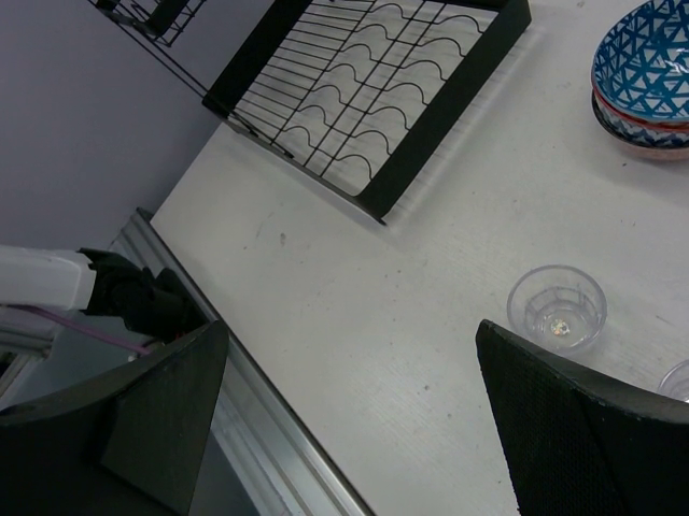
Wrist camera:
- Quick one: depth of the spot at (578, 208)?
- about 37.6 cm
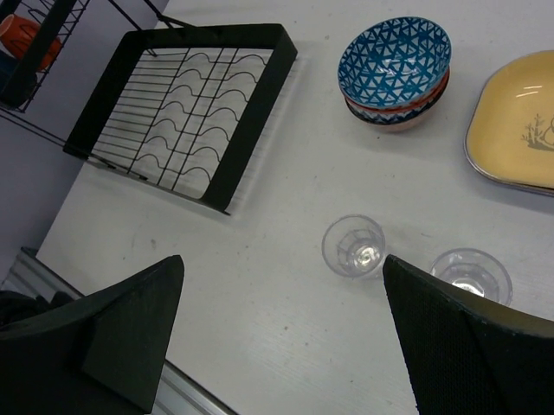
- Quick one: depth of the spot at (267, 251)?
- about 45.6 cm
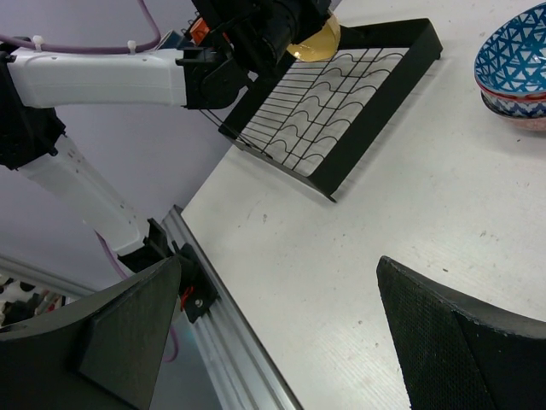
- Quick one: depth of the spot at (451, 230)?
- about 36.2 cm
